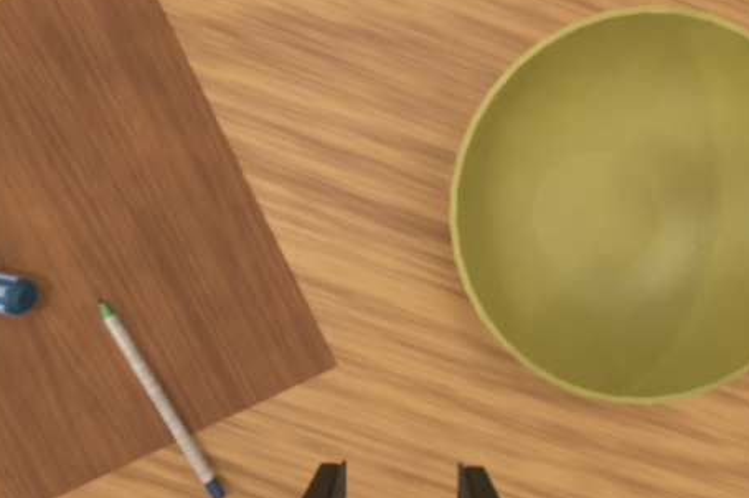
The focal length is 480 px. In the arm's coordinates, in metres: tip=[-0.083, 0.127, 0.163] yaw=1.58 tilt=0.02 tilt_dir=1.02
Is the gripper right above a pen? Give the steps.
Pen: at (162, 403)
Going straight down, the gripper lands at: (398, 337)
Gap right in the picture ≈ -0.136 m
Gap up in the picture ≈ -0.038 m
Picture right, in the arm's axes = (cos(yaw), sin(yaw)) = (cos(1.58), sin(1.58)) = (-0.009, 1.000)
Picture up, in the arm's axes = (-sin(yaw), cos(yaw)) = (-1.000, -0.009)
Move = gap right × picture right + gap up × picture up = -0.136 × (-0.009, 1.000) + (-0.038) × (-1.000, -0.009) = (0.039, -0.136) m
Goal = tip + move = (-0.083, 0.127) + (0.039, -0.136) = (-0.044, -0.009) m
Length of the move = √(0.039² + (-0.136)²) = 0.141 m
Lined up (within 0.02 m)? 0.141 ≥ 0.02, so no
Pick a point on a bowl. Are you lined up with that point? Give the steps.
Bowl: at (642, 205)
Going straight down, the gripper lands at: (398, 337)
Gap right in the picture ≈ 0.138 m
Gap up in the picture ≈ 0.079 m
Picture right, in the arm's axes = (cos(yaw), sin(yaw)) = (cos(1.58), sin(1.58)) = (-0.009, 1.000)
Picture up, in the arm's axes = (-sin(yaw), cos(yaw)) = (-1.000, -0.009)
Move = gap right × picture right + gap up × picture up = 0.138 × (-0.009, 1.000) + 0.079 × (-1.000, -0.009) = (-0.080, 0.137) m
Goal = tip + move = (-0.083, 0.127) + (-0.080, 0.137) = (-0.163, 0.264) m
Length of the move = √((-0.080)² + 0.137²) = 0.159 m
Lined up (within 0.02 m)? 0.159 ≥ 0.02, so no
